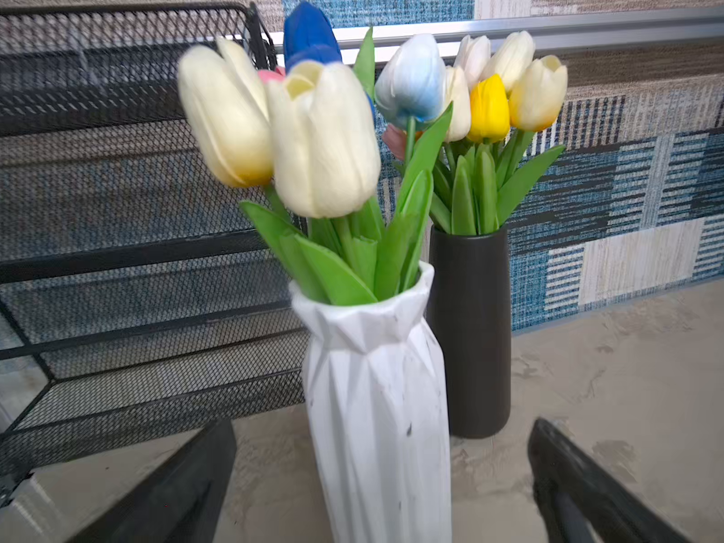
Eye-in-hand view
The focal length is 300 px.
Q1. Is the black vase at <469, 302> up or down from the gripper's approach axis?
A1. Down.

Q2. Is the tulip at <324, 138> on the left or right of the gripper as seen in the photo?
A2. Left.

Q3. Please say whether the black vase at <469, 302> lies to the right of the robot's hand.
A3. Yes.

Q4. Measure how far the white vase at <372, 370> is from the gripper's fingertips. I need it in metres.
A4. ~0.043 m.

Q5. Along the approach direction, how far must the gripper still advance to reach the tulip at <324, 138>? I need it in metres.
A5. ~0.037 m.

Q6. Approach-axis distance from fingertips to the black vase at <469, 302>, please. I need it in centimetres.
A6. ~17.2 cm.

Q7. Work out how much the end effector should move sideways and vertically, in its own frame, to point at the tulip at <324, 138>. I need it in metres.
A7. Left 0.015 m; up 0.078 m.

